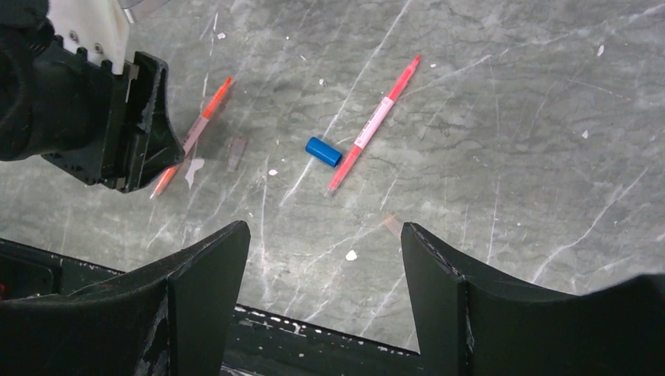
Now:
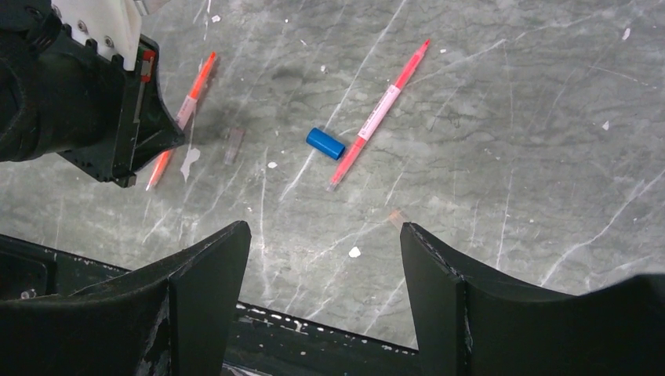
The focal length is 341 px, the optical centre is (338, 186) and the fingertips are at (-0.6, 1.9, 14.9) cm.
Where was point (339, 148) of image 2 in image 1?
[336, 156]
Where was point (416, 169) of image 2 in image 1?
[409, 175]
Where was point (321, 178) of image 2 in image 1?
[319, 185]
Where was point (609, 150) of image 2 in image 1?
[589, 157]
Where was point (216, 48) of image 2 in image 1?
[221, 63]
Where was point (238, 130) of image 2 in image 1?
[240, 139]
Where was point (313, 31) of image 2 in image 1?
[312, 47]
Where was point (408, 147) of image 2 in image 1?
[402, 155]
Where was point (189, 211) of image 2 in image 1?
[192, 216]
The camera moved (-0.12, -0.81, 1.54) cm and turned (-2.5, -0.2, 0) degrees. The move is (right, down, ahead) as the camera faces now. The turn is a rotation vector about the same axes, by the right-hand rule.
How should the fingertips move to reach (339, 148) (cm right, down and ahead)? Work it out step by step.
Same point in image 1: (336, 156)
Lens distortion: small
With the camera's turn undone = (336, 156) rotated by (2.5, 0.2, 0) degrees = (337, 141)
Shift in y = 141 − 148 = -7 px, too small to triangulate
Estimated depth ≈ 28.1 cm
Right of the camera = (x − centre x) × depth ÷ focal length = (339 − 338) × 28.1 ÷ 341 = 0.1 cm
Down from the camera = (y − centre y) × depth ÷ focal length = (148 − 186) × 28.1 ÷ 341 = -3.1 cm
From the fingertips = (right, down, depth) − fingertips = (0.1, -3.1, 28.1) − (-0.6, 1.9, 14.9) = (0.7, -5.0, 13.2) cm
Between the fingers? no
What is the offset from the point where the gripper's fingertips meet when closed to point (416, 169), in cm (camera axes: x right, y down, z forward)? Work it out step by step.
Same point in image 1: (409, 175)
Lens distortion: small
With the camera's turn undone = (409, 175) rotated by (2.5, 0.2, 0) degrees = (410, 160)
Shift in y = 160 − 169 = -9 px, too small to triangulate
Estimated depth ≈ 28.2 cm
Right of the camera = (x − centre x) × depth ÷ focal length = (416 − 338) × 28.2 ÷ 341 = 6.5 cm
Down from the camera = (y − centre y) × depth ÷ focal length = (169 − 186) × 28.2 ÷ 341 = -1.4 cm
From the fingertips = (right, down, depth) − fingertips = (6.5, -1.4, 28.2) − (-0.6, 1.9, 14.9) = (7.1, -3.3, 13.3) cm
Between the fingers? no
